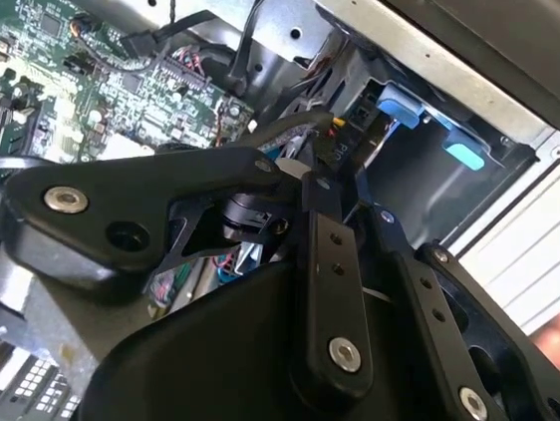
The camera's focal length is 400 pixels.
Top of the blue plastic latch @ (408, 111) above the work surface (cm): 15.6
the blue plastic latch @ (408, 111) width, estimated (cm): 1.0
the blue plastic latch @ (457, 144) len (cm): 1.7
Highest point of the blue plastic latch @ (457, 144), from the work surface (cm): 15.8
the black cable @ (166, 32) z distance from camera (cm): 24.3
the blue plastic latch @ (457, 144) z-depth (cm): 14.8
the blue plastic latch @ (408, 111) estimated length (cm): 1.7
